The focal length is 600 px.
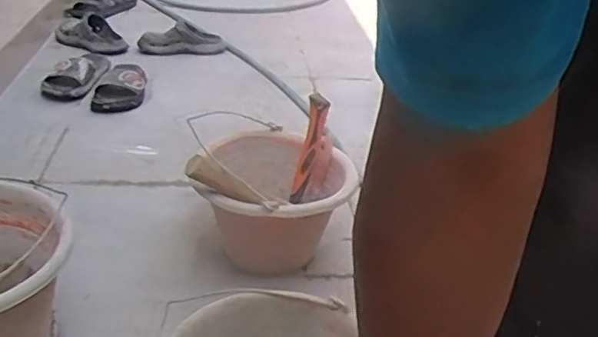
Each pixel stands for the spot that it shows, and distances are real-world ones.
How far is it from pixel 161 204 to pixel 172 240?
12.1cm

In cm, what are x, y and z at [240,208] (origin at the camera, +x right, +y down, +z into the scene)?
(-8.1, 5.7, 84.7)

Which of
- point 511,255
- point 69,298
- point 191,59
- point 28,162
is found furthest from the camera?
point 191,59

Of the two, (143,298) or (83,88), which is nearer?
(143,298)

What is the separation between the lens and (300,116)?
1513 mm

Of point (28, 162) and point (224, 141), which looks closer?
point (224, 141)

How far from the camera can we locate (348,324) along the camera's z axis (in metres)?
0.677

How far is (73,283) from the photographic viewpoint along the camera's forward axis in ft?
2.959

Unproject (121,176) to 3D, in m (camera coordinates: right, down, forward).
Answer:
(-0.344, 0.016, 1.172)

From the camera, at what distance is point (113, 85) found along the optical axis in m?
1.457

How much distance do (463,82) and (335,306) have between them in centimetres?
48.9

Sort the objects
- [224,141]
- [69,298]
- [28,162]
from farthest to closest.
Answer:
[28,162], [224,141], [69,298]

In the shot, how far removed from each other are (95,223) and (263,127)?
33.1 centimetres

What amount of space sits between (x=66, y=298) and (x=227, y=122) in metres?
0.375

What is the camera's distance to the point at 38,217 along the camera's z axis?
0.799 meters

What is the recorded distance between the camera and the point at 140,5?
7.003 feet

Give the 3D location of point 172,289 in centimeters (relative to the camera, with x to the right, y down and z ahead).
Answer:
(-19.3, 18.5, 92.3)

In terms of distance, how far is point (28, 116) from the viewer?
4.373ft

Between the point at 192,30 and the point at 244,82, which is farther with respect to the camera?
the point at 192,30

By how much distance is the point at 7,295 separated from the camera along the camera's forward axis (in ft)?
2.030

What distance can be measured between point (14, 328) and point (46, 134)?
0.599 m

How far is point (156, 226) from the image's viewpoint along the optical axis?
104.8 cm

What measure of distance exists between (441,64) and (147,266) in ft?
2.677
